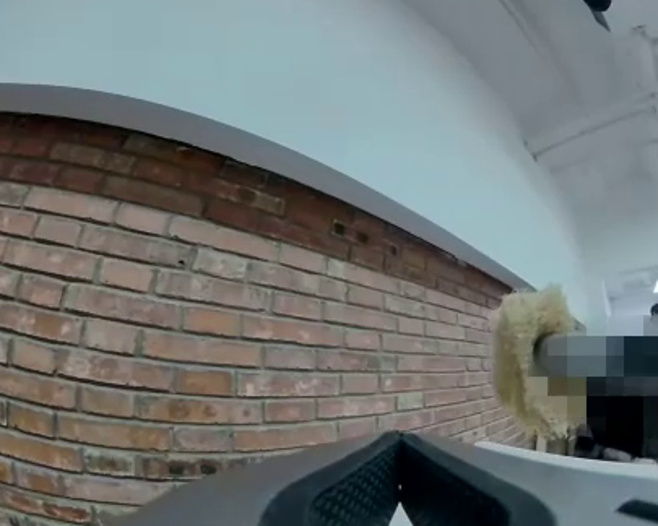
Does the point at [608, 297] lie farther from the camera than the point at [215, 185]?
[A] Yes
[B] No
[A] Yes
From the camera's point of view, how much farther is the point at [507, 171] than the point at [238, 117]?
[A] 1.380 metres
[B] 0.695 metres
[B] 0.695 metres
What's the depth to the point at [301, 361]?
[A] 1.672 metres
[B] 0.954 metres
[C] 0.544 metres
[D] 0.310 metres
[C] 0.544 metres
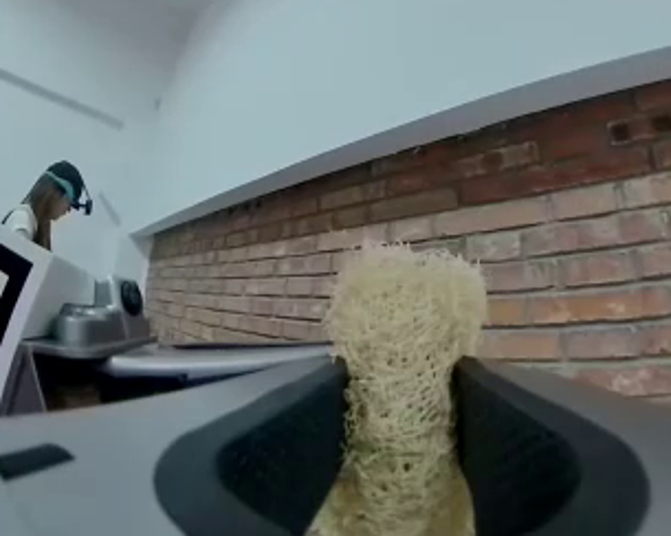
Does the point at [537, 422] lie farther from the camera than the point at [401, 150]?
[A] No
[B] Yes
[A] No
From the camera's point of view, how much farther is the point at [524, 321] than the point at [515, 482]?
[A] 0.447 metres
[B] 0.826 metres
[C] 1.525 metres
[A] 0.447 metres
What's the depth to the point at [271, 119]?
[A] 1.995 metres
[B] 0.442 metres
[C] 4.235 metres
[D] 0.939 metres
[D] 0.939 metres
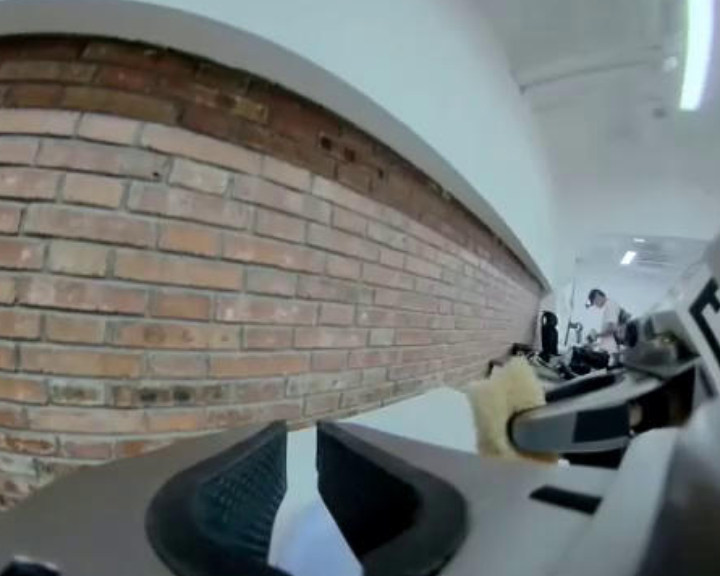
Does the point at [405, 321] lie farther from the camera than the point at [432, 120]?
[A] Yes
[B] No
[A] Yes
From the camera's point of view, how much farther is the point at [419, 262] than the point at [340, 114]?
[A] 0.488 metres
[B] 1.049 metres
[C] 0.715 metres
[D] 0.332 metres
[D] 0.332 metres
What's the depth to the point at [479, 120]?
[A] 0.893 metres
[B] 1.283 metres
[A] 0.893 metres
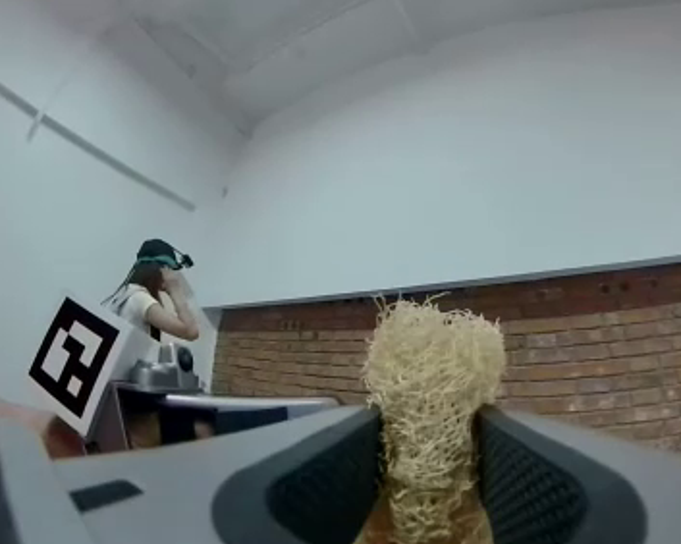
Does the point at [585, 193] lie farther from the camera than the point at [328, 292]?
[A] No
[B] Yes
[A] No
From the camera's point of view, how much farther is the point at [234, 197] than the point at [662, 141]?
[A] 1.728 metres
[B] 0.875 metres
[A] 1.728 metres
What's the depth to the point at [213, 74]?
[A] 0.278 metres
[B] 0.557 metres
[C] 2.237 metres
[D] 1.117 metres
[C] 2.237 metres
